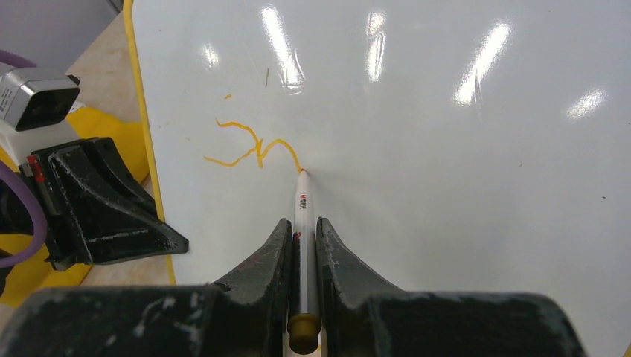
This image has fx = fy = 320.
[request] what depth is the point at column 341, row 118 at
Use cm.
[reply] Approximately 19.3 centimeters.
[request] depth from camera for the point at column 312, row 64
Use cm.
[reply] 18.6 centimeters.
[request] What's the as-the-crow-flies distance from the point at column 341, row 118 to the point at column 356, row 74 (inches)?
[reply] ~1.0 inches
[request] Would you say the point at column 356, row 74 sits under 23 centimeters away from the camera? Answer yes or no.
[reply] Yes
